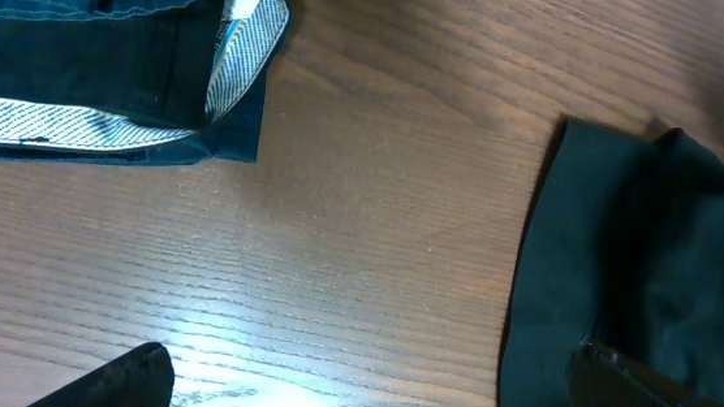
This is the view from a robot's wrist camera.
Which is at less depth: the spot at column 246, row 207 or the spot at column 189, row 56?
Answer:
the spot at column 189, row 56
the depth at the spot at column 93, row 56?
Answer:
0.167 meters
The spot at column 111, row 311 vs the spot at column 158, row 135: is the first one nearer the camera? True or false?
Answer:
false
